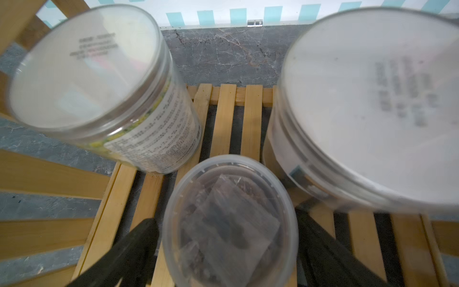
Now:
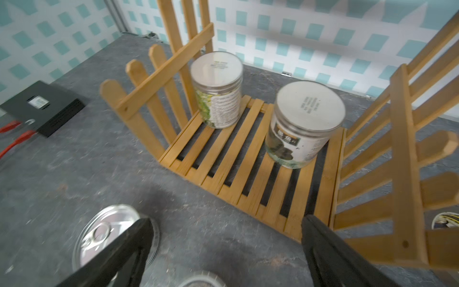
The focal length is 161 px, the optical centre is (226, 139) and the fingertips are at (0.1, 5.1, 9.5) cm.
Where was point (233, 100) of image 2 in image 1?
[170, 122]
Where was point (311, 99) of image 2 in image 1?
[392, 69]
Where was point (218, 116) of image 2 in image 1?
[154, 162]
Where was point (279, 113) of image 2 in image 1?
[305, 143]
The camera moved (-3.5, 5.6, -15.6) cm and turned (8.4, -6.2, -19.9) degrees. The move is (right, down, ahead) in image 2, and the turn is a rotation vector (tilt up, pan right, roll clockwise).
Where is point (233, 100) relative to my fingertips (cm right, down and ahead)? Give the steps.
In image 1: (170, 122)
Lens distortion: small
Corrected for the turn = (170, 122) rotated by (-8.4, 6.2, 19.9) degrees = (194, 131)
Shift in x = 194 - 233 = -39 px
Pixels from centre = 194 - 226 = -32 px
Depth = (focal length * move right - pixels from centre * move ahead) / shift = (161 * (-3.5) - (-32) * (-15.6)) / (-39) = (-563.5 - 499.2) / (-39) = -1062.7 / (-39) = 27.2 cm
Right of the camera ≈ 1.2 cm
Down from the camera ≈ -6.1 cm
Offset = (right, down, depth) - fingertips = (1.2, -6.1, 27.2) - (0.1, 5.1, 9.5) = (1.1, -11.2, 17.7) cm
Between the fingers? no
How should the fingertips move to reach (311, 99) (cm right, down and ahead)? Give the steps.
In image 1: (392, 69)
Lens distortion: small
Corrected for the turn = (392, 69) rotated by (-8.4, 6.2, 19.9) degrees = (439, 156)
Shift in x = 439 - 311 = 128 px
Pixels from centre = 439 - 226 = 213 px
Depth = (focal length * move right - pixels from centre * move ahead) / shift = (161 * (-3.5) - 213 * (-15.6)) / 128 = (-563.5 - (-3322.8)) / 128 = 2759.3 / 128 = 21.6 cm
Right of the camera ≈ 11.5 cm
Down from the camera ≈ -4.9 cm
Offset = (right, down, depth) - fingertips = (11.5, -4.9, 21.6) - (0.1, 5.1, 9.5) = (11.4, -10.0, 12.1) cm
Between the fingers? no
